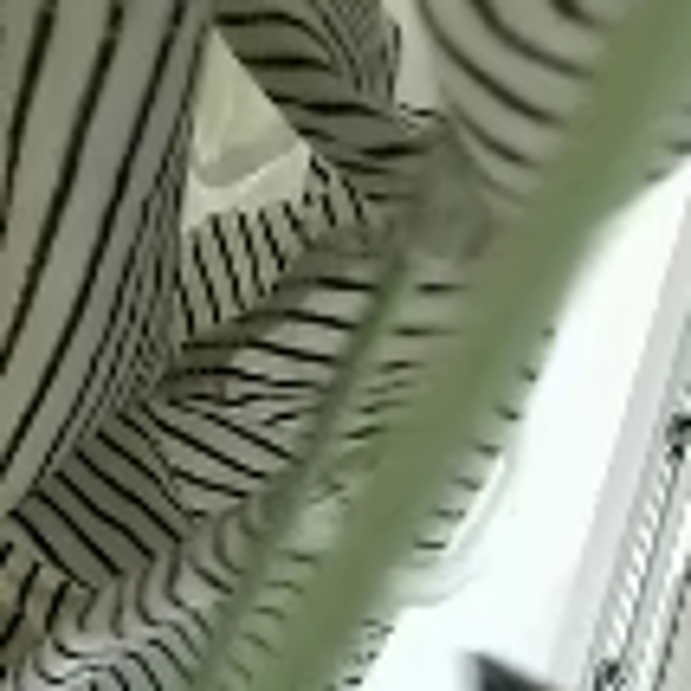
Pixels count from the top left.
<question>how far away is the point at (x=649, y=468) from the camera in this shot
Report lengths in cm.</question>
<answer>~40.5 centimetres.</answer>
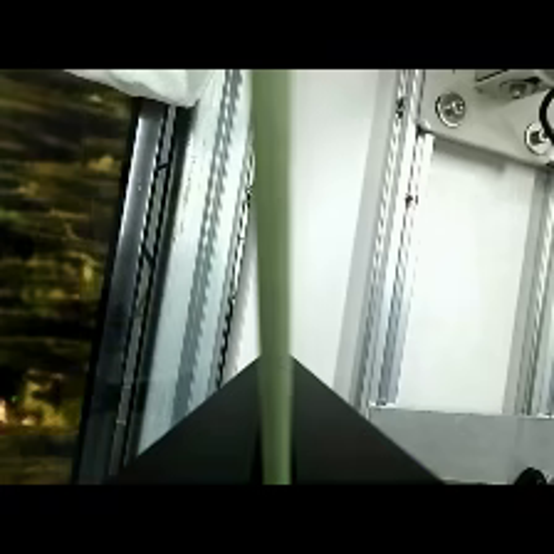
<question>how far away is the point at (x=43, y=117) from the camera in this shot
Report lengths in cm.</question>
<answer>~27.0 centimetres.</answer>
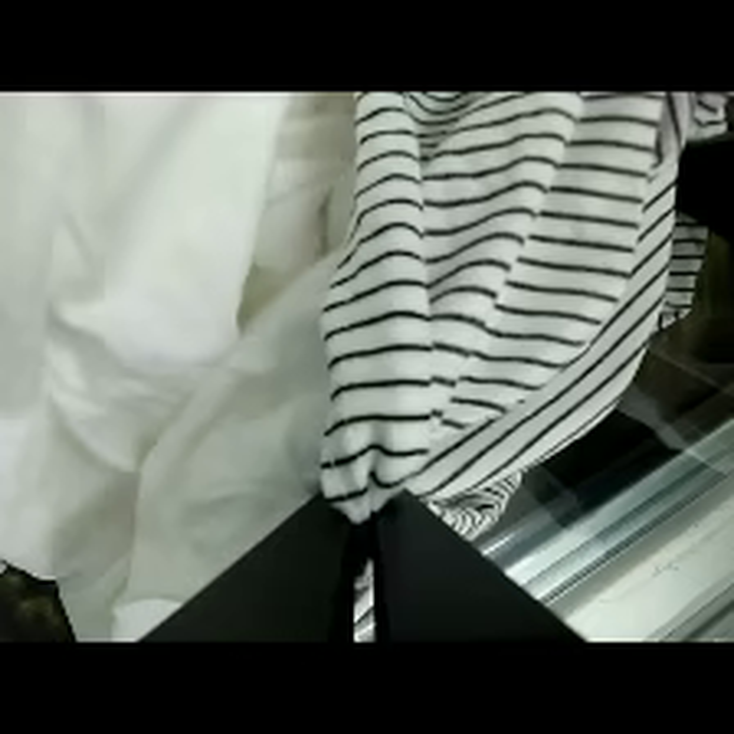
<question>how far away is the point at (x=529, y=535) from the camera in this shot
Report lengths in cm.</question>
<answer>~36.7 centimetres.</answer>
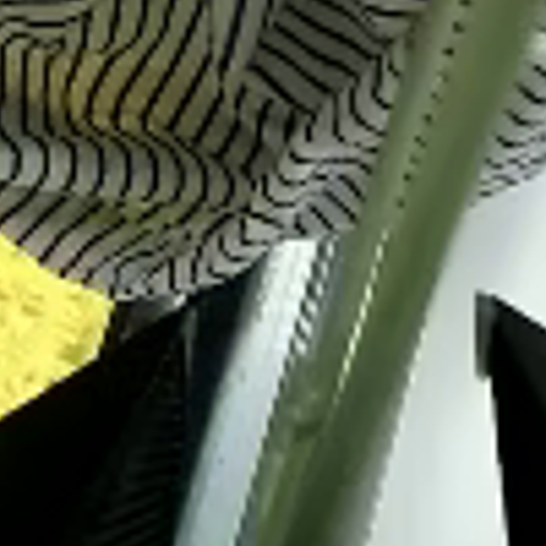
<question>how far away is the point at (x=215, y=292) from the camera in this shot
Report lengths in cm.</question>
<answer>~30.1 centimetres.</answer>
